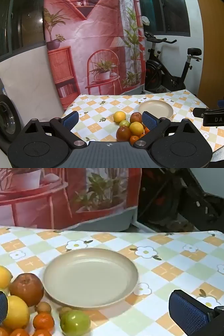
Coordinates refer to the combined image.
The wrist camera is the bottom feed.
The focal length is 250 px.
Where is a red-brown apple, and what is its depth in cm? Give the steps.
Location: (27, 288)
Edges: (14, 278), (42, 297)
Span in the image = √((42 − 14)² + (297 − 278)²) = 34 px
Physical span ≈ 6.3 cm
Depth = focal length × physical span ÷ span in the image = 250 × 6.3 ÷ 34 = 46.3 cm
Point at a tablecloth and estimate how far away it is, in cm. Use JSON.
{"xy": [183, 264], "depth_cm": 55.4}
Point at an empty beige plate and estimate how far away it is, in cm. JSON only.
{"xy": [91, 277], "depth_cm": 52.4}
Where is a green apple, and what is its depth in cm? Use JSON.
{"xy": [75, 322], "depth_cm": 37.5}
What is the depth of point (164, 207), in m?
1.520
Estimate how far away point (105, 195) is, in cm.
141.2
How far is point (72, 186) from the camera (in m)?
1.267
